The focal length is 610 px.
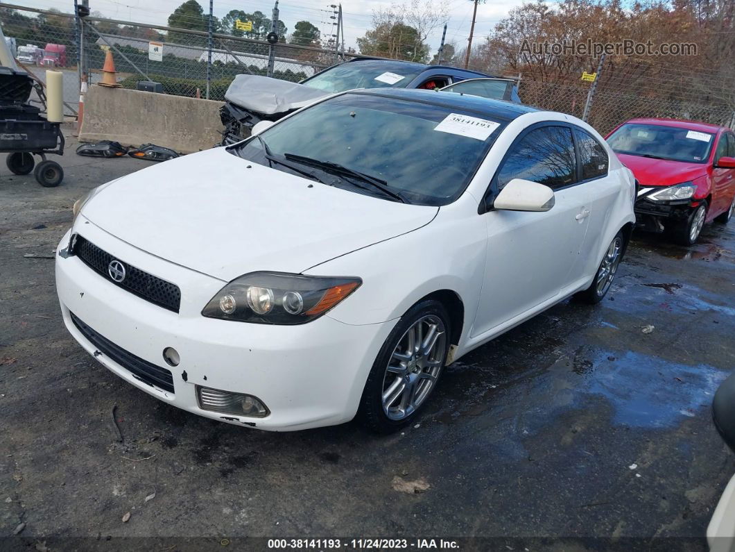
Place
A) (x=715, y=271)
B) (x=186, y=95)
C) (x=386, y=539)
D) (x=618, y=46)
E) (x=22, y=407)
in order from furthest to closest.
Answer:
(x=618, y=46)
(x=186, y=95)
(x=715, y=271)
(x=22, y=407)
(x=386, y=539)

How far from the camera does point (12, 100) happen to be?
7.04 meters

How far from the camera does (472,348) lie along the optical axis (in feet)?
11.7

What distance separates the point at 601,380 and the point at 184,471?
2.74m

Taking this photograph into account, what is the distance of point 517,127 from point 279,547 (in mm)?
2709

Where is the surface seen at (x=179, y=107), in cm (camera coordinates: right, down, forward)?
(-312, -279, 1017)

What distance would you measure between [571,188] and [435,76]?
4.30 metres

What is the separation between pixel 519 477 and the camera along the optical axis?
9.61 ft

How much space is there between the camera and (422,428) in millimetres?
3234

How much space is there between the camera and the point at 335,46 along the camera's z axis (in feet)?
52.3

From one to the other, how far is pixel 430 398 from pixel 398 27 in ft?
81.1

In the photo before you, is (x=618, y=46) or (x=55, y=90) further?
(x=618, y=46)

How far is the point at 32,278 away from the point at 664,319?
5.20 m

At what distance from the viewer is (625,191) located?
17.1 feet

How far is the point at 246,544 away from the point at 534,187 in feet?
7.41

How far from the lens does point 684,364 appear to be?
4480 millimetres

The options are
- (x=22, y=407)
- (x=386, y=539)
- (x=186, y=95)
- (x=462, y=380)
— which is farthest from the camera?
(x=186, y=95)

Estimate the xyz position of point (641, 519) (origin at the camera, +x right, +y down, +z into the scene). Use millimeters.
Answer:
(1236, 1096, 2766)

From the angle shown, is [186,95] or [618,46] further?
[618,46]

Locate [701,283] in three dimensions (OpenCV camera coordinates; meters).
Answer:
(3.64, 0.08, 6.68)

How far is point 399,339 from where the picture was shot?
111 inches

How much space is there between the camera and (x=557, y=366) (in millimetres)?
4203
